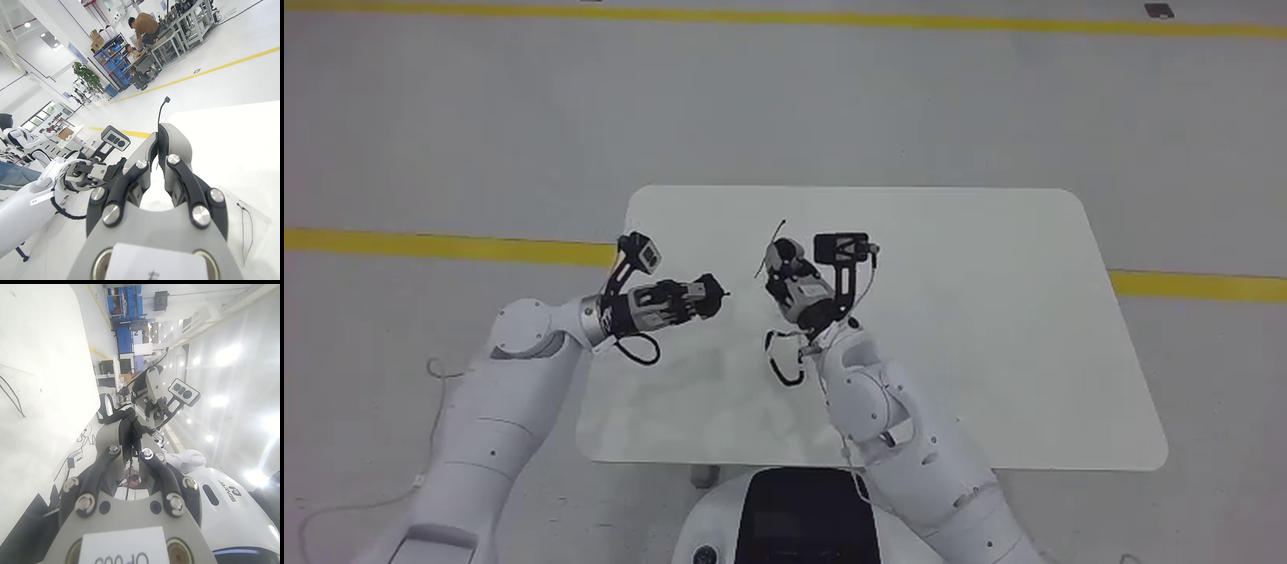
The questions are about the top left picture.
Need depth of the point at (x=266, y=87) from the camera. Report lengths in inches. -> 39.7 in
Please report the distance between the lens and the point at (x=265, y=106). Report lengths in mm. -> 310 mm
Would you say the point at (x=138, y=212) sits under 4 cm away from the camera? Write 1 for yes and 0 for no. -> 0
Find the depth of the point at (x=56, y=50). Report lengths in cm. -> 578.0 cm
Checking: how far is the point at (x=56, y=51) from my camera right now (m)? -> 5.797 m
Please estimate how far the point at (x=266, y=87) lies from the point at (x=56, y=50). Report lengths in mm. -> 7880 mm
